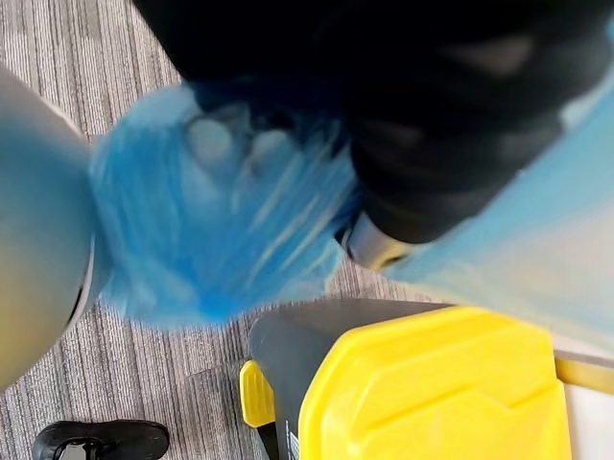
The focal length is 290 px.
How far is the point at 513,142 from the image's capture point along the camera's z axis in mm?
61

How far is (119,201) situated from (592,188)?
0.145 m

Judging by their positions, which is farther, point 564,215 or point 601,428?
point 601,428

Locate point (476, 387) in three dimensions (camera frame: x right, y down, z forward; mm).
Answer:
(145, 136, 265)

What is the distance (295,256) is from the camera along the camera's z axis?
0.092 m

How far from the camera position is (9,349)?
8.4cm

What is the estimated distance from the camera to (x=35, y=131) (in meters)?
0.078

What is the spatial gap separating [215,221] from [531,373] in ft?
1.217

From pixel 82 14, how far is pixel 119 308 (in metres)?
0.680

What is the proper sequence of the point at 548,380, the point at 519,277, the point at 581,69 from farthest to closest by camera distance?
the point at 548,380, the point at 519,277, the point at 581,69

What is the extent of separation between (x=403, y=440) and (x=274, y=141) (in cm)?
24.1

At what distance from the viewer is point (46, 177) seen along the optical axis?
0.275ft

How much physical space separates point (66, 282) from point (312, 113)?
0.086 meters

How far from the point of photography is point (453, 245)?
9.3cm

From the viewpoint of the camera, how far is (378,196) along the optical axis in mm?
71

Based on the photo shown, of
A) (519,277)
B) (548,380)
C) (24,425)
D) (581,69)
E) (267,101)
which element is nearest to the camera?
(581,69)

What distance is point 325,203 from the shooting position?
8.0 cm

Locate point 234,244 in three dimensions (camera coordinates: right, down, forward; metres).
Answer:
(-0.025, 0.002, 0.089)

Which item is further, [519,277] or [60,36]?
[60,36]

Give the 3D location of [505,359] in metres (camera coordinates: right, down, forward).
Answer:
(0.187, 0.121, 0.289)

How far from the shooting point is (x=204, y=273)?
0.093 metres

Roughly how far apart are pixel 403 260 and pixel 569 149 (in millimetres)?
55

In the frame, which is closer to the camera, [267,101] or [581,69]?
[581,69]
